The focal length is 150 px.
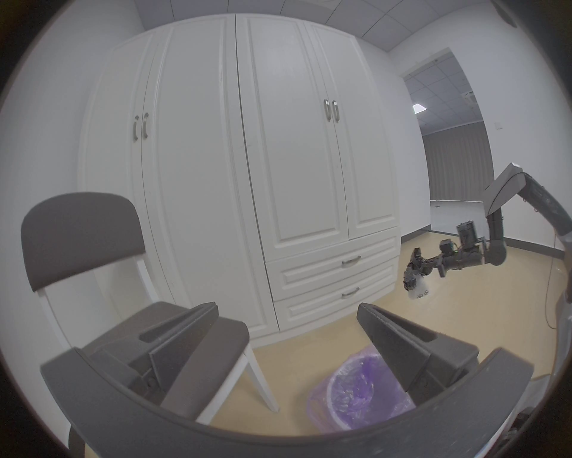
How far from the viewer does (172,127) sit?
421 millimetres

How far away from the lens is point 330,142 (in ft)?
1.97

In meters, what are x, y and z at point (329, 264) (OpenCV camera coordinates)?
(0.192, 0.156, 0.671)

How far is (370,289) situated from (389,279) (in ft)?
0.57

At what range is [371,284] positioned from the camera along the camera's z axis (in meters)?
0.78

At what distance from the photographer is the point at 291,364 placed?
540 mm

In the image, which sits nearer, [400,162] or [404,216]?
[400,162]

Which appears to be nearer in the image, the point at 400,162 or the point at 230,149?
the point at 230,149

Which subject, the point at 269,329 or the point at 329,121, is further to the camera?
the point at 269,329

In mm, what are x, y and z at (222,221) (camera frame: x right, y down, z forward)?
(-228, -28, 526)

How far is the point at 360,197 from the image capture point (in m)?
0.68

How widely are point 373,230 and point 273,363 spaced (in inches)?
31.26

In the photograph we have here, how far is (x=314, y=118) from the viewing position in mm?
565

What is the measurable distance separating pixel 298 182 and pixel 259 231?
0.24 m

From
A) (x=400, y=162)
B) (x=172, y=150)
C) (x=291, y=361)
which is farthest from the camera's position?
(x=400, y=162)

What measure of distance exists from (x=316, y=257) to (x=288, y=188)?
30.7 cm

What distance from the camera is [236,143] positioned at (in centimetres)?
49.9

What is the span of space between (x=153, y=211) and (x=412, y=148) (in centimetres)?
260.7

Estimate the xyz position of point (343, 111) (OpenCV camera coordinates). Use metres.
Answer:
(0.274, -0.565, 0.597)

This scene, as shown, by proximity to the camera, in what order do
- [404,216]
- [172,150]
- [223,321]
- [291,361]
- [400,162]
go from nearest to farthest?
1. [223,321]
2. [172,150]
3. [291,361]
4. [400,162]
5. [404,216]

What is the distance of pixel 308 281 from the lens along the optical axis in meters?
0.65

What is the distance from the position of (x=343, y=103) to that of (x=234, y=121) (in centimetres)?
52.4

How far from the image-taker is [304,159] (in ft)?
1.90
